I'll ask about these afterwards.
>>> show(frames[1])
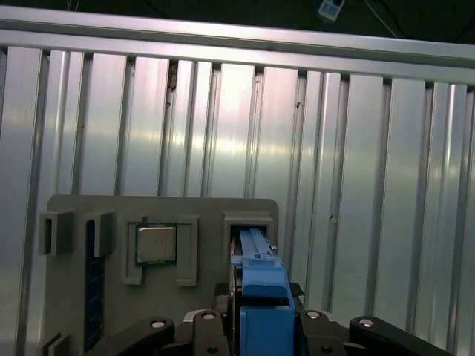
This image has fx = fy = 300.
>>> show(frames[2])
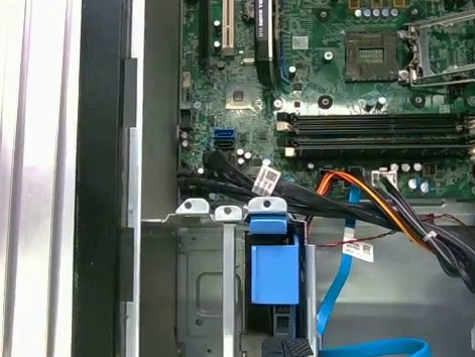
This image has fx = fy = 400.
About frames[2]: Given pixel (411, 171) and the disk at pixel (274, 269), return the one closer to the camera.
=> The disk at pixel (274, 269).
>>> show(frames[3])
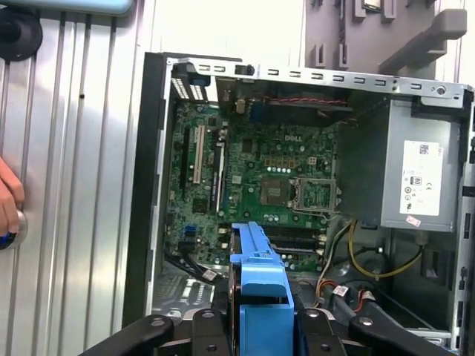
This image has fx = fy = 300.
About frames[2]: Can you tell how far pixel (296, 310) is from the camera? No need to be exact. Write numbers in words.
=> Eighteen centimetres.
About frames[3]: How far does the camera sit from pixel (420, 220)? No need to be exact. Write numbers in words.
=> Thirty-one centimetres.
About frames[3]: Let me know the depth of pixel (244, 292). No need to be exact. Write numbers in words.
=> Twelve centimetres.
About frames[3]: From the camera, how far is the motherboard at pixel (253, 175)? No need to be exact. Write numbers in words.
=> Forty-five centimetres.
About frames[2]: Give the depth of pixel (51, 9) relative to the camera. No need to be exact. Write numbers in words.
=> Forty centimetres.
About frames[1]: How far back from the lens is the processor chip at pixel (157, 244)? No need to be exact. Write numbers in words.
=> Twenty-five centimetres.
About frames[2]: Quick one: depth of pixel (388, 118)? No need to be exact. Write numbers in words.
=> Thirty-two centimetres.
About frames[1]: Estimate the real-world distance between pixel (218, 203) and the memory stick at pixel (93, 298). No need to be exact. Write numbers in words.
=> Thirteen centimetres.
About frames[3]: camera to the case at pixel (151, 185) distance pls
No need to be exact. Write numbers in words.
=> Twenty-nine centimetres.
